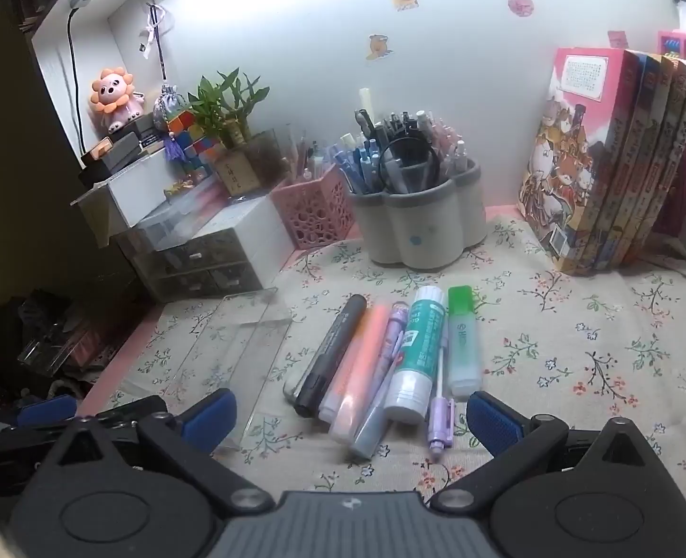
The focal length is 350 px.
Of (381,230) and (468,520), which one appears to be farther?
(381,230)

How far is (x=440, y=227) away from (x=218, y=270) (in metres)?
0.281

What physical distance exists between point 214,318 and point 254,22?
0.404m

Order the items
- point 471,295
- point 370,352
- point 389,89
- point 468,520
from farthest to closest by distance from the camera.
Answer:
point 389,89 > point 471,295 > point 370,352 > point 468,520

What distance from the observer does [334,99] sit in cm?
42.5

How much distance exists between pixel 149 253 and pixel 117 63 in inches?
13.48

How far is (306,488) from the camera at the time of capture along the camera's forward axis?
0.211 m

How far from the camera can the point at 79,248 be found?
72.4cm

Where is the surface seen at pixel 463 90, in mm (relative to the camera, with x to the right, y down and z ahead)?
(144, -235, 374)

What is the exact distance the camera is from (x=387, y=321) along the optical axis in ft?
0.962

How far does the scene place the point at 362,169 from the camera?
1.140 feet

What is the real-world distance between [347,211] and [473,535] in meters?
0.493

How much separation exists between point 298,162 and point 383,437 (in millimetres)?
339

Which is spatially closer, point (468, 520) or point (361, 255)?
point (468, 520)

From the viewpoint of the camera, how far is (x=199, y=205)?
0.435 meters

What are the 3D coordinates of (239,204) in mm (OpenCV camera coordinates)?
(-143, -105, 469)

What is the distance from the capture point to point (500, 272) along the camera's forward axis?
33.4 cm

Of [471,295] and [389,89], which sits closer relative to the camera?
[471,295]

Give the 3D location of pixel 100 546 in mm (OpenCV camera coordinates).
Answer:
(-38, 39, 32)

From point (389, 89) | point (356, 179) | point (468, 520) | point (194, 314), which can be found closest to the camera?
point (468, 520)

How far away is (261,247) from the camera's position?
44.3cm

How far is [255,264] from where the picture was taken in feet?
1.406

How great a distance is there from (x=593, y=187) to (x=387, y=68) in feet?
0.921
